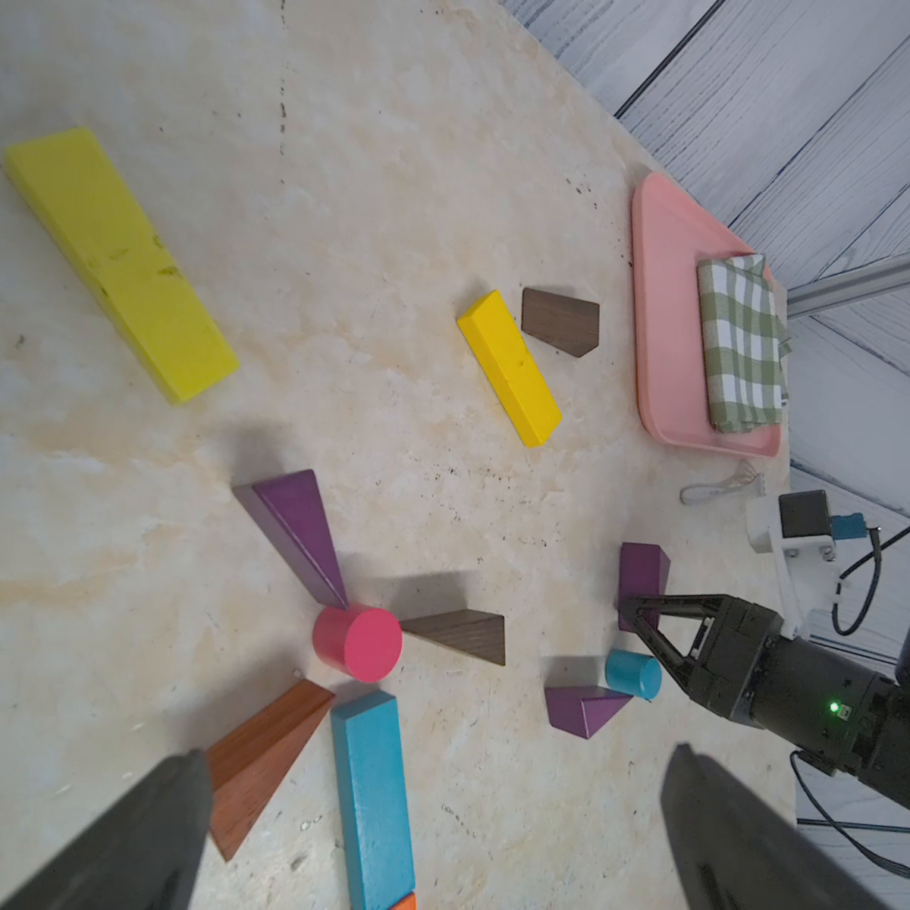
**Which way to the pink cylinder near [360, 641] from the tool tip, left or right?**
Left, that's it.

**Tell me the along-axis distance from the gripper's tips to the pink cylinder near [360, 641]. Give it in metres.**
Around 0.103 metres forward.

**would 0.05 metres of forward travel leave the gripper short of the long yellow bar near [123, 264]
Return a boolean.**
True

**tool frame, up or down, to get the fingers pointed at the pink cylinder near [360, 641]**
To aim directly at the pink cylinder near [360, 641], the end effector must shift, in its own frame, down.

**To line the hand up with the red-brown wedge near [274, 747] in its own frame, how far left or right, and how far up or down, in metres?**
Go 0.057 metres to the left and 0.084 metres down.

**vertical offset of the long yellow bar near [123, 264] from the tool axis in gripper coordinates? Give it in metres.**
The up/down offset of the long yellow bar near [123, 264] from the tool axis, in the end effector's frame, is 0.071 metres up.

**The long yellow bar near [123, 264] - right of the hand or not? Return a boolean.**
False

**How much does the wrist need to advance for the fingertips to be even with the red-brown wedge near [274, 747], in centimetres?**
Still 6.8 centimetres.

